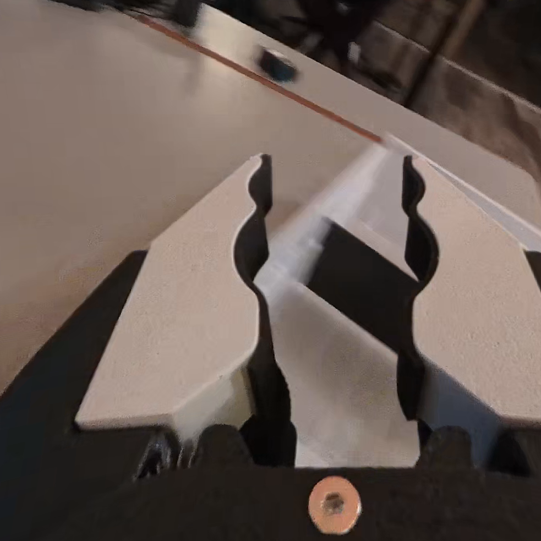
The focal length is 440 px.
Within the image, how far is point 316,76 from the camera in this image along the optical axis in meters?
0.690

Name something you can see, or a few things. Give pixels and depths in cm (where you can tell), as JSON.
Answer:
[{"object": "black divider", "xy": [359, 275], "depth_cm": 34.8}, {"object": "clear bin", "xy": [370, 195]}]

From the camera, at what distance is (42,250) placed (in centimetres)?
34.4

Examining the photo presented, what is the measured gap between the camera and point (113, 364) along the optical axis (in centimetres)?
7.9

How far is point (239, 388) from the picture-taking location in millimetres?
76

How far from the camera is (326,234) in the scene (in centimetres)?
33.9

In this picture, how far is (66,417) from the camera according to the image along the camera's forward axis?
73 millimetres

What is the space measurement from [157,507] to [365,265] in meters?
0.295

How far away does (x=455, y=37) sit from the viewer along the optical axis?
3434mm

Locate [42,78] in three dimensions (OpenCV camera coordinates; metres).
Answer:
(-0.225, -0.199, 0.464)

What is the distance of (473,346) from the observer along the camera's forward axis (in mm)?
72

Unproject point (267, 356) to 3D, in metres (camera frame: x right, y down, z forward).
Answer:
(0.001, 0.014, 0.080)
